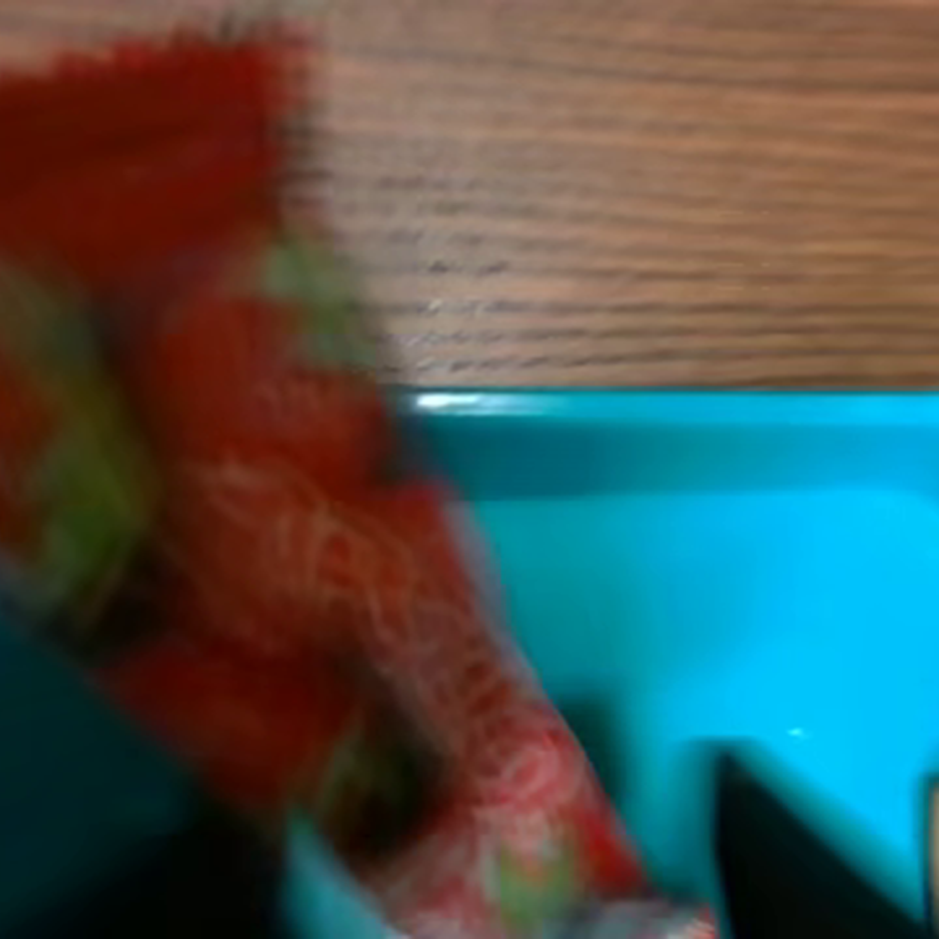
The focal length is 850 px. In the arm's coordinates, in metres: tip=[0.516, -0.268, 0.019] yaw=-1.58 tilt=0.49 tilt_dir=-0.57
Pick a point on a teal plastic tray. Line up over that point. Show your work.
Teal plastic tray: at (752, 543)
Where the gripper would land: (496, 771)
Gap right in the picture ≈ 0.045 m
Gap up in the picture ≈ 0.022 m
Picture right, in the arm's axes = (cos(yaw), sin(yaw)) = (cos(-1.58), sin(-1.58)) = (-0.009, -1.000)
Picture up, in the arm's axes = (-sin(yaw), cos(yaw)) = (1.000, -0.009)
Move = gap right * picture right + gap up * picture up = 0.045 * (-0.009, -1.000) + 0.022 * (1.000, -0.009) = (0.022, -0.045) m
New position = tip + move = (0.516, -0.268) + (0.022, -0.045) = (0.538, -0.313) m
Length of the move = sqrt(0.022^2 + (-0.045)^2) = 0.050 m
Already lined up (within 0.02 m)? 0.050 >= 0.02, so no
